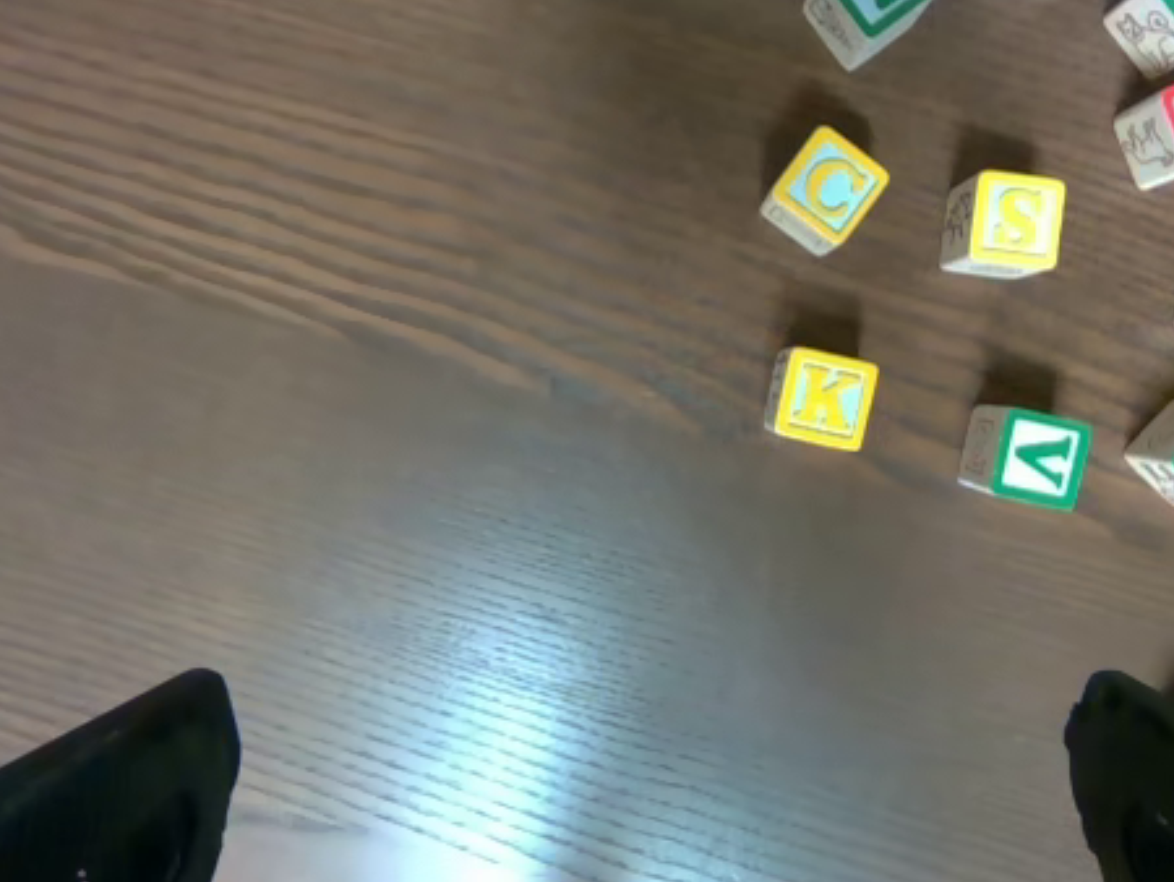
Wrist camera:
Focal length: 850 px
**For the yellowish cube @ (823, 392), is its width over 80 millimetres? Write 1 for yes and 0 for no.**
0

